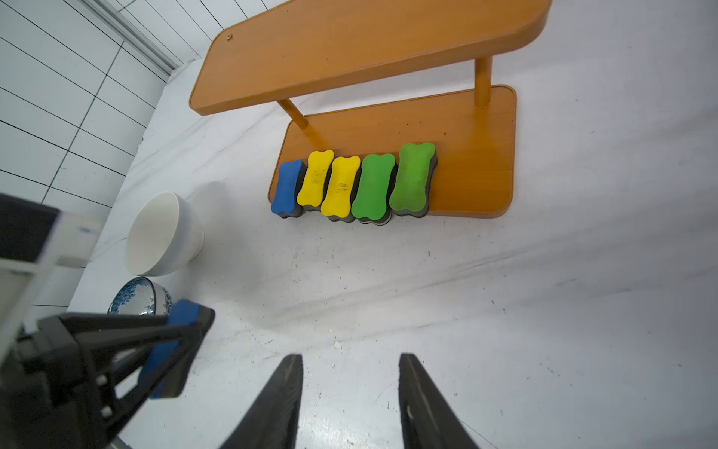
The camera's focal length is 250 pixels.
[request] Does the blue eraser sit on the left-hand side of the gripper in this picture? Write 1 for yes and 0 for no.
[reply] 1
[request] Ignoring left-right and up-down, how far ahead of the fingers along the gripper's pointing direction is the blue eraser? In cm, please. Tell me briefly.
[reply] Estimated 24.5cm.
